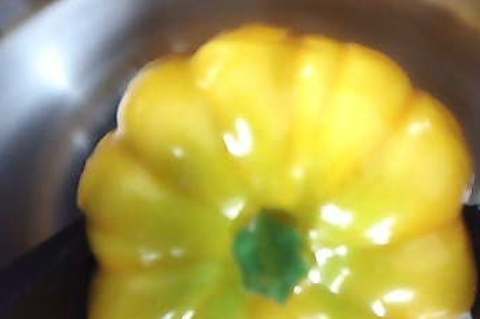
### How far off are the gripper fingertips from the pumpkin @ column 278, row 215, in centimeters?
Roughly 2.7 cm.

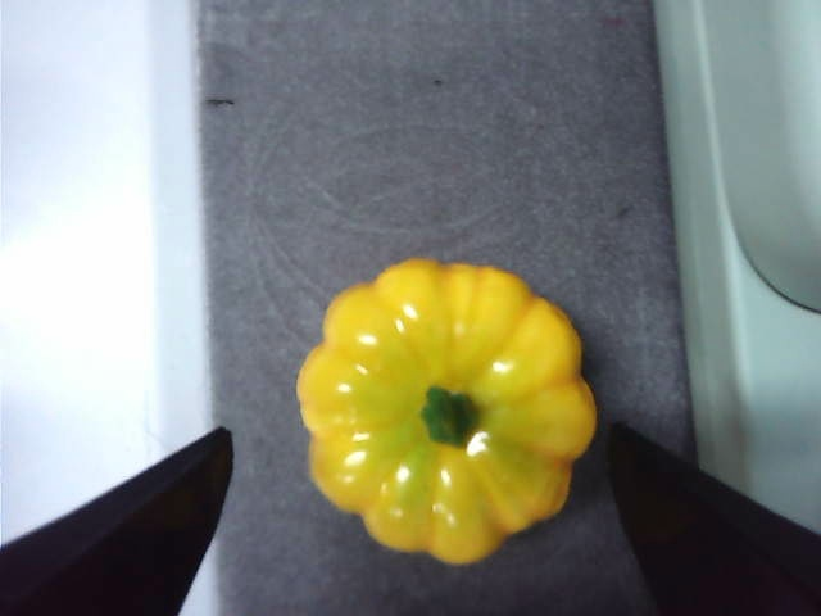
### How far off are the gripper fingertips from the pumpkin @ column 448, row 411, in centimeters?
Roughly 1.6 cm.

